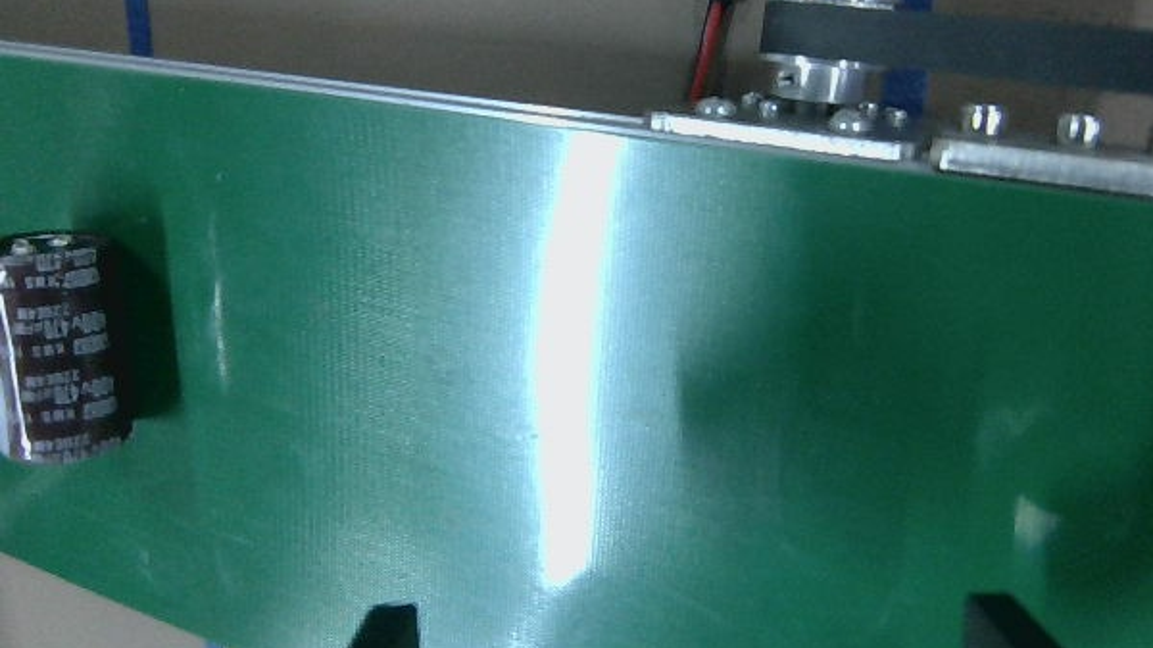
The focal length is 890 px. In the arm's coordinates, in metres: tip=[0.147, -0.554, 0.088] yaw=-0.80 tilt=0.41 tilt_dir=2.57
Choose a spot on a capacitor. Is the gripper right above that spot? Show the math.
Capacitor: pixel (62, 379)
Going straight down, the gripper lands at: (719, 564)
Error right in the picture ≈ -0.157 m
Error up in the picture ≈ 0.029 m
Picture right, in the arm's axes = (cos(yaw), sin(yaw)) = (cos(-0.80), sin(-0.80)) = (0.697, -0.717)
Picture up, in the arm's axes = (-sin(yaw), cos(yaw)) = (0.717, 0.697)
Move = error right × picture right + error up × picture up = -0.157 × (0.697, -0.717) + 0.029 × (0.717, 0.697) = (-0.089, 0.133) m
New position = tip + move = (0.147, -0.554) + (-0.089, 0.133) = (0.058, -0.421) m
Length of the move = √((-0.089)² + 0.133²) = 0.160 m
Lined up (within 0.02 m)? 0.160 ≥ 0.02, so no
